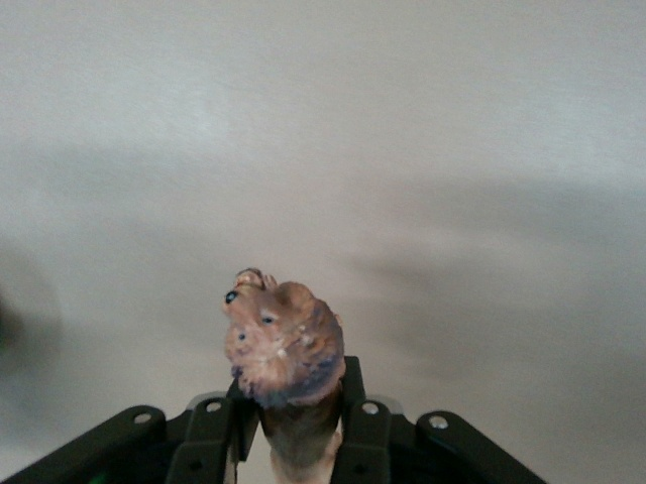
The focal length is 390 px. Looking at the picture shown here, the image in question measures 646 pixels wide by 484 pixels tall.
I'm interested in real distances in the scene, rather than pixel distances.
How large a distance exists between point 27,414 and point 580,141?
44.8 cm

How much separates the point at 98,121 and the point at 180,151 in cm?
5.9

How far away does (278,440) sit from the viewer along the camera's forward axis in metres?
0.13

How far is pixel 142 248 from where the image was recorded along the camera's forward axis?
10.70 inches

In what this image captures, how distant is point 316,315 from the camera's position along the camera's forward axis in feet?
0.38

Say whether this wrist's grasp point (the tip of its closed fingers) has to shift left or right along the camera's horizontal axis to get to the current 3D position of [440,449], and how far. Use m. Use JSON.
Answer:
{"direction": "right", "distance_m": 0.040}

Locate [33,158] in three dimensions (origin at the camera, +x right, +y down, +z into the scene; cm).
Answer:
(-20.0, -6.0, 26.6)

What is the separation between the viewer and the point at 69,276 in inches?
11.15

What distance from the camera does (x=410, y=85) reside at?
0.23 m

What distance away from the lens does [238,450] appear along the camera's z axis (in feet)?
0.40

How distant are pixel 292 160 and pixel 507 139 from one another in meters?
0.13

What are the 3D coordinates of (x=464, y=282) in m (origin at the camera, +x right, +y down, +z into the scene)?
(0.090, 0.024, 0.253)

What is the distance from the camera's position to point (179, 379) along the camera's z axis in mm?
293

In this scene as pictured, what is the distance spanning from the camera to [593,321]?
9.82 inches

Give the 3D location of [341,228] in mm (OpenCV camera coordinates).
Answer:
(10, -12, 253)

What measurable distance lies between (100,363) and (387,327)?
21.9 cm

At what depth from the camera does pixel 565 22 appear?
8.42 inches

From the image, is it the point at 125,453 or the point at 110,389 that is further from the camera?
the point at 110,389

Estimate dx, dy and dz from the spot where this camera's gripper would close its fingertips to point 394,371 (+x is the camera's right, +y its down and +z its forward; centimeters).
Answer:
(5.8, 2.5, 10.8)

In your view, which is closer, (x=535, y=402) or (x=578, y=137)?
(x=578, y=137)

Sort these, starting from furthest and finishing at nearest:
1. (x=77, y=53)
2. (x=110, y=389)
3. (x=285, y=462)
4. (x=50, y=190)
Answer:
(x=110, y=389) → (x=50, y=190) → (x=77, y=53) → (x=285, y=462)

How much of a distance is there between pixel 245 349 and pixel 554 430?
0.857ft

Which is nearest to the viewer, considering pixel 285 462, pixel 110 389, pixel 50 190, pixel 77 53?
pixel 285 462

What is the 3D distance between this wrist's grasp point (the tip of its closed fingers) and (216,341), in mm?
137

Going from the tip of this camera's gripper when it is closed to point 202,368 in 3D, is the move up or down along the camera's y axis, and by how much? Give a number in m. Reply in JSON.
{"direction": "down", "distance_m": 0.028}

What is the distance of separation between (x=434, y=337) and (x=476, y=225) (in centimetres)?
8.0

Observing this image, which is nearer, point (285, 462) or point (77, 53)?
point (285, 462)
